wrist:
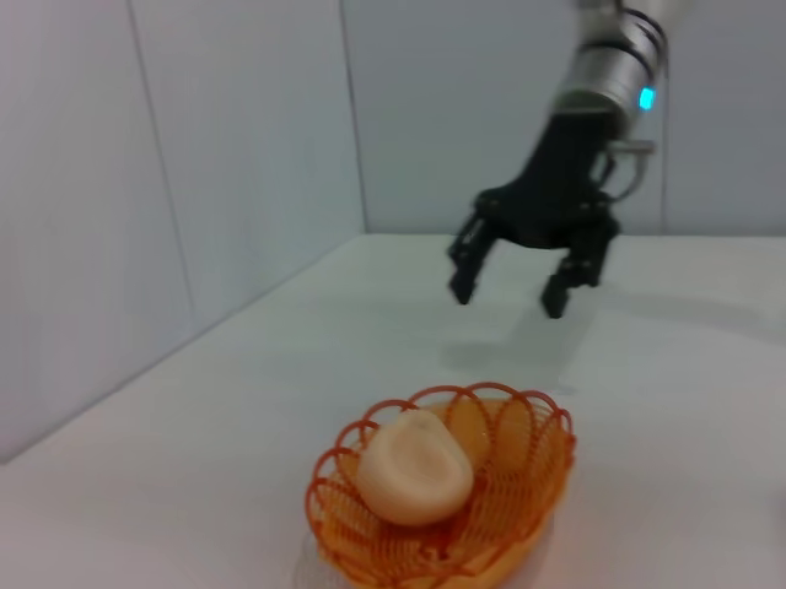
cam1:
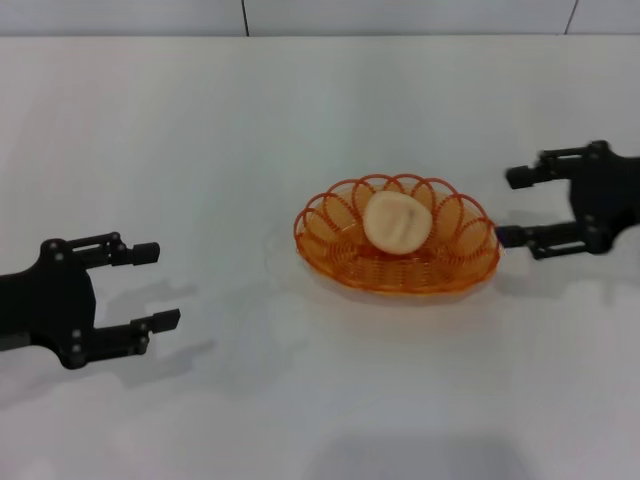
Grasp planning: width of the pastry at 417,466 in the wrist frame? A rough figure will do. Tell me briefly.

Best guess: 2 inches.

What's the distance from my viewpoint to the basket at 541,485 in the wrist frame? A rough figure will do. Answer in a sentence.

I'd estimate 16 inches.

